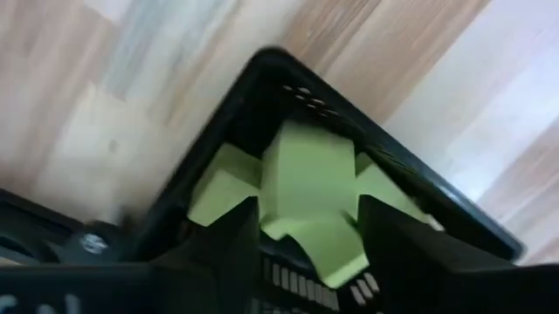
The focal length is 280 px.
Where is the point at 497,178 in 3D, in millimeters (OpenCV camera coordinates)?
(140, 12, 182)

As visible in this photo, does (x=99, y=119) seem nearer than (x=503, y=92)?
Yes

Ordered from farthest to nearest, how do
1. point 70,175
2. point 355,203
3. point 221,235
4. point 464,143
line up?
point 464,143
point 70,175
point 355,203
point 221,235

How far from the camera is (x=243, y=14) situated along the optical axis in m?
0.12

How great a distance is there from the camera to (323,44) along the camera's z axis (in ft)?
0.44

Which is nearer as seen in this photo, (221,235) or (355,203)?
(221,235)

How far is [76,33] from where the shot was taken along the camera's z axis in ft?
0.39

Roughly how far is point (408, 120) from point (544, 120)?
0.09 m

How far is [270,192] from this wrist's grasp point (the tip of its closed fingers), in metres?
0.02

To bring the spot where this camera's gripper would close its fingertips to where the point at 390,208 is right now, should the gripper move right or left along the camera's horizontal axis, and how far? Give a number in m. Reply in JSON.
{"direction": "right", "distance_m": 0.025}

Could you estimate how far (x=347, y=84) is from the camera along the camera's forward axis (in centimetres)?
14.4

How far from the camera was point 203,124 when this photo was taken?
14.0 centimetres

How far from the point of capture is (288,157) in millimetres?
114

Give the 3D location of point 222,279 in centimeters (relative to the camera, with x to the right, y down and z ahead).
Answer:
(-1.3, 2.7, 6.3)

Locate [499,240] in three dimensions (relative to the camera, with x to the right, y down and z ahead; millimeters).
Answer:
(98, 36, 126)

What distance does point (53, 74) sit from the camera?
122 mm

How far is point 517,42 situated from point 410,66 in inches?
2.39

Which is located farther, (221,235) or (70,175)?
(70,175)

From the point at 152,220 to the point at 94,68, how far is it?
0.08 m

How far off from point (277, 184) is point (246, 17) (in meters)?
0.08

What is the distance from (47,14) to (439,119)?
0.19 meters

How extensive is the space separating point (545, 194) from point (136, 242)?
9.95 inches

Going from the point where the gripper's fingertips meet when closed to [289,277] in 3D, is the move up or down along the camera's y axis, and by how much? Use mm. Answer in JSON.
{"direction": "down", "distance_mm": 53}

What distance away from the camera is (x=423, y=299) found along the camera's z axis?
65 millimetres

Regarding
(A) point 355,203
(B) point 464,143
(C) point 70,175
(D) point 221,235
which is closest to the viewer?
(D) point 221,235

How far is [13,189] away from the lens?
13.9cm

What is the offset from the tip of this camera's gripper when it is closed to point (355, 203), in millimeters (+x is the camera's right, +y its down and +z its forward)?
(20, -1, 7)
